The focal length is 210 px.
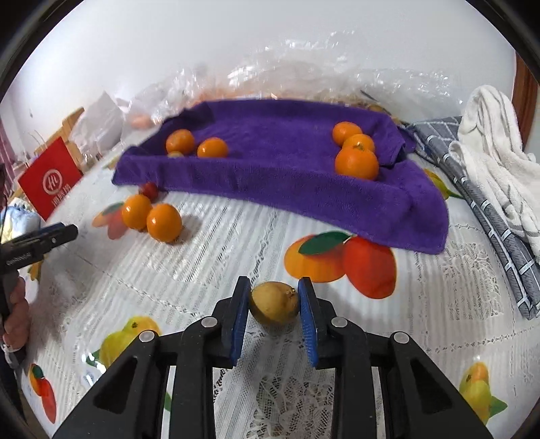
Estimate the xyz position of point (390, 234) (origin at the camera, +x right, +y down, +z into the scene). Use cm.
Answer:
(8.7, 0.4, 14.0)

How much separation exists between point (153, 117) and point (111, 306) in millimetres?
391

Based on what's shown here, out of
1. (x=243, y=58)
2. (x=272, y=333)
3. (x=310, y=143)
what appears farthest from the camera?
(x=243, y=58)

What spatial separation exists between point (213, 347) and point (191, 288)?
0.08 metres

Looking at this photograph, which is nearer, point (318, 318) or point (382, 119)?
point (318, 318)

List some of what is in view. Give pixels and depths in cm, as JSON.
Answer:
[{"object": "yellow-brown round fruit", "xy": [273, 305], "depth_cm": 9.6}, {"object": "small red fruit", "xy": [150, 190], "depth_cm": 18.7}, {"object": "purple towel", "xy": [287, 168], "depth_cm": 15.3}]

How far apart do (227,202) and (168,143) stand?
0.14 metres

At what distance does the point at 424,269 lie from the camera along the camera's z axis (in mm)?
127

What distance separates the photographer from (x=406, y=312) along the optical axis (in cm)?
11.0

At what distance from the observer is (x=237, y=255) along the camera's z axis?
0.15 meters

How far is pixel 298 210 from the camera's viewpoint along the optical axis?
16.8 cm

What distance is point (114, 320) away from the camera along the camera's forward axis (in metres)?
0.11

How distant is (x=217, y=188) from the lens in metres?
0.18

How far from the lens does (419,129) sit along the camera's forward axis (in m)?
0.23

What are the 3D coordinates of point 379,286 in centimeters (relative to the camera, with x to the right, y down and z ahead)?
(7.1, 3.8, 12.5)

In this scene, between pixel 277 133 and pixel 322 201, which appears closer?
pixel 322 201

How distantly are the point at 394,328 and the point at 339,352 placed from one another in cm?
6.9

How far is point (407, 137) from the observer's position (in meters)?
0.24
